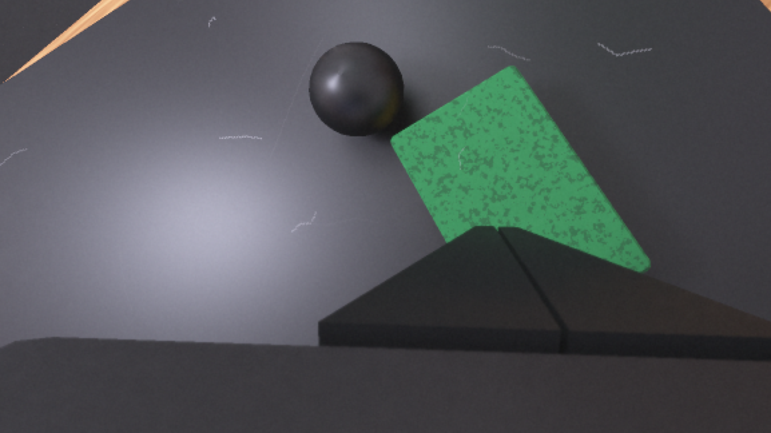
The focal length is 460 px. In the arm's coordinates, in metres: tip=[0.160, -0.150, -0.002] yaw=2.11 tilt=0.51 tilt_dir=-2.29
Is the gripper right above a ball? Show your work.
Ball: pixel (356, 88)
Where the gripper would land: (500, 239)
Error right in the picture ≈ -0.054 m
Error up in the picture ≈ 0.054 m
Picture right, in the arm's axes = (cos(yaw), sin(yaw)) = (cos(2.11), sin(2.11)) = (-0.513, 0.858)
Picture up, in the arm's axes = (-sin(yaw), cos(yaw)) = (-0.858, -0.513)
Move = error right × picture right + error up × picture up = -0.054 × (-0.513, 0.858) + 0.054 × (-0.858, -0.513) = (-0.019, -0.074) m
Target = tip + move = (0.160, -0.150) + (-0.019, -0.074) = (0.141, -0.224) m
Distance to move = √((-0.019)² + (-0.074)²) = 0.076 m
Lined up (within 0.02 m)? 0.076 ≥ 0.02, so no
